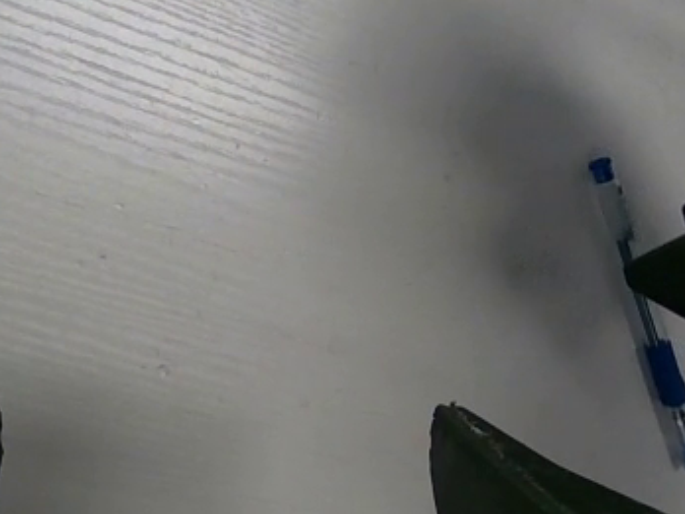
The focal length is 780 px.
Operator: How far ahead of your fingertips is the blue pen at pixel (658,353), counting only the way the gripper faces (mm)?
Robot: Around 117 millimetres.
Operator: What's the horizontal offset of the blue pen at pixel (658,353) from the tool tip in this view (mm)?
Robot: 181 millimetres right.
